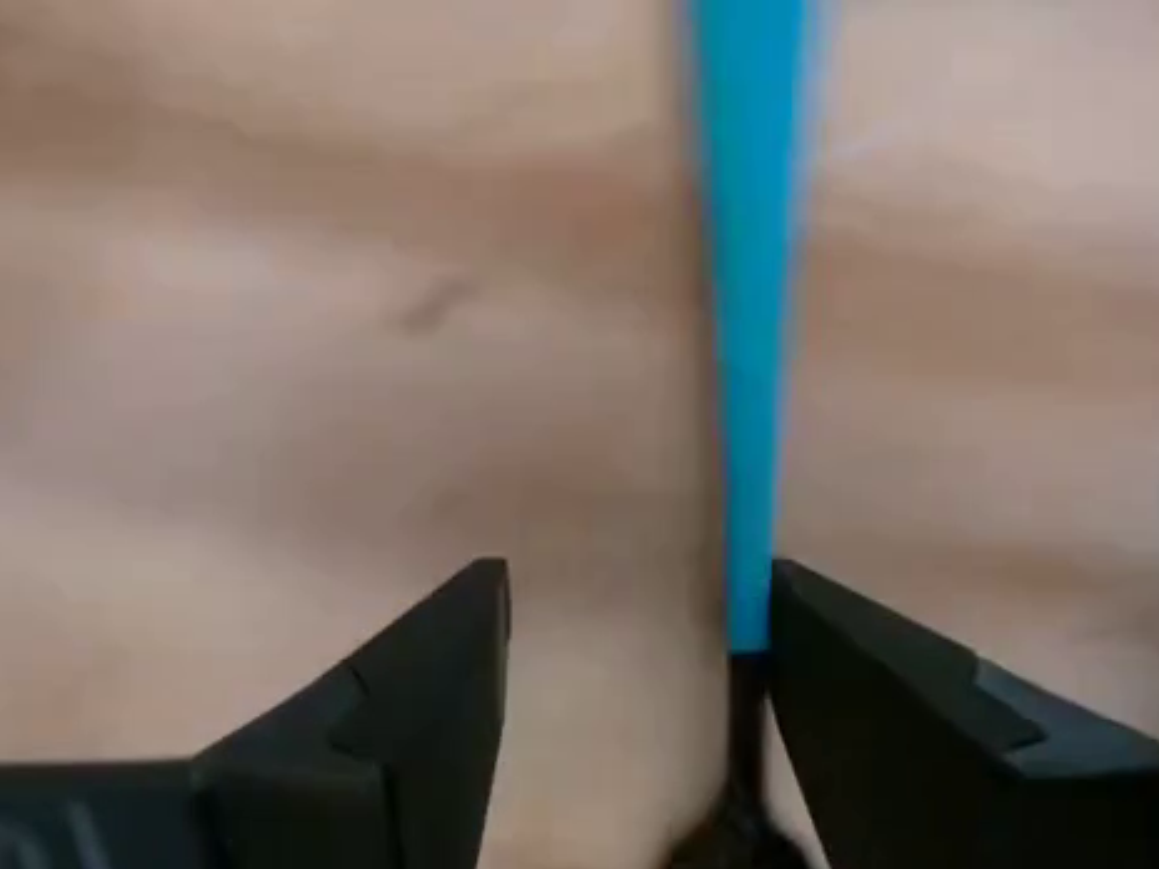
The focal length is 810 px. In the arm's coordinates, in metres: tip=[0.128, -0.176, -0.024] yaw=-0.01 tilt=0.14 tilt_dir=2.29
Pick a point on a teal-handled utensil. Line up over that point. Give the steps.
Teal-handled utensil: pixel (755, 325)
Going straight down, the gripper lands at: (646, 585)
Gap right in the image ≈ 0.010 m
Gap up in the image ≈ 0.037 m
Image right, in the arm's axes = (cos(yaw), sin(yaw)) = (cos(-0.01), sin(-0.01)) = (1.000, -0.010)
Image up, in the arm's axes = (-sin(yaw), cos(yaw)) = (0.010, 1.000)
Move = gap right * image right + gap up * image up = 0.010 * (1.000, -0.010) + 0.037 * (0.010, 1.000) = (0.010, 0.037) m
Goal = tip + move = (0.128, -0.176) + (0.010, 0.037) = (0.138, -0.139) m
Length of the move = sqrt(0.010^2 + 0.037^2) = 0.038 m
Lined up before moving (within 0.02 m)? 0.038 >= 0.02, so no
